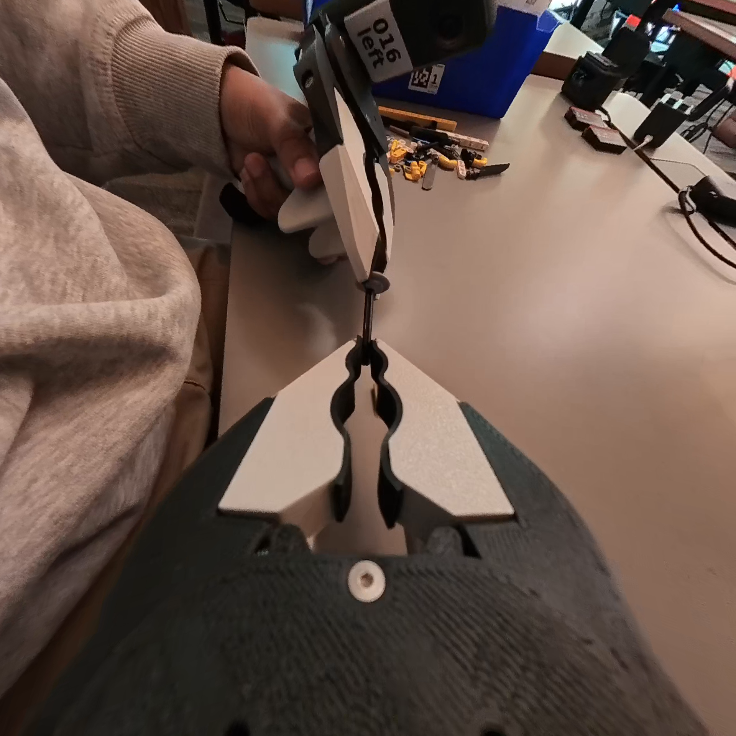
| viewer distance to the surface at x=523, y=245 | 306 mm |
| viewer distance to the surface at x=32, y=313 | 107 mm |
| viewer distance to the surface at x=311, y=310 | 220 mm |
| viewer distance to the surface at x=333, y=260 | 226 mm |
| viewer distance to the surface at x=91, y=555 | 134 mm |
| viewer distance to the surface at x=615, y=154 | 470 mm |
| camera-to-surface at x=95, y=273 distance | 145 mm |
